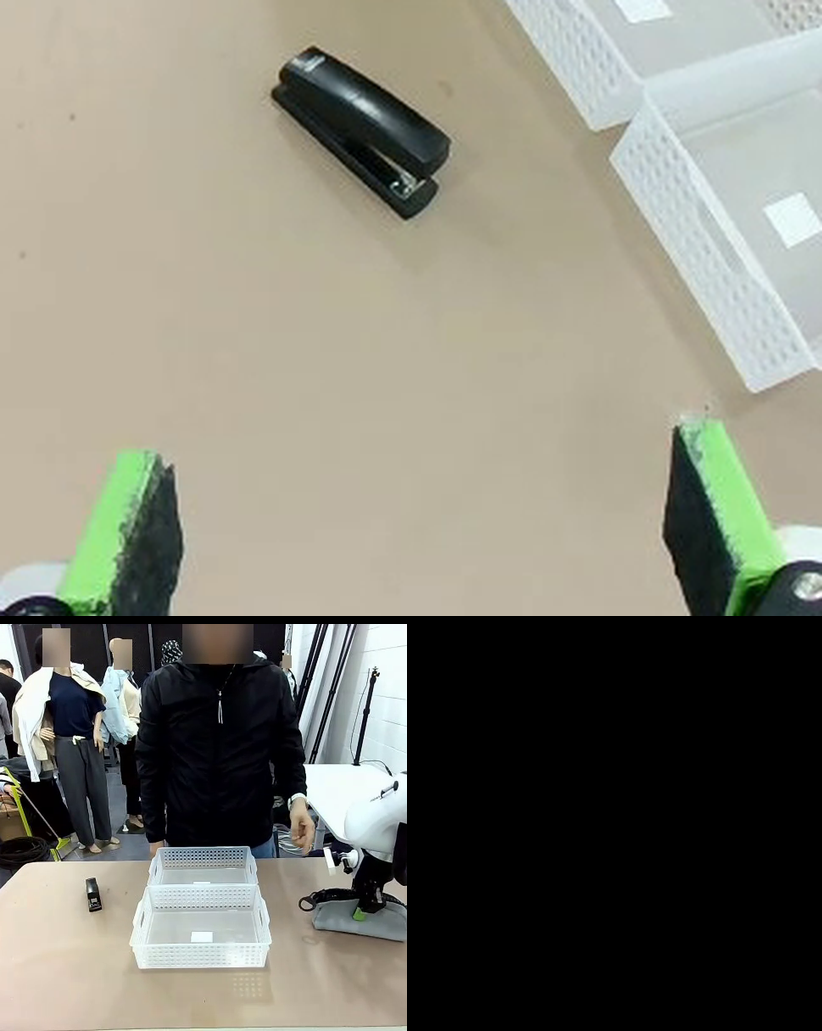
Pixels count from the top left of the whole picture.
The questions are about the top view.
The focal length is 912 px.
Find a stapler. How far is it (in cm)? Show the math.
Pixel: (361, 132)
Edge pixels: (336, 156), (393, 94)
Size in the image = √((393 − 336)² + (156 − 94)²) = 84 px
Real size ≈ 5.3 cm
Depth = focal length × real size / size in the image = 912 × 5.3 / 84 = 57.5 cm
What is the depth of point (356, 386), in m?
0.50
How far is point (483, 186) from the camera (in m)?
0.59
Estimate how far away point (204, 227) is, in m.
0.52
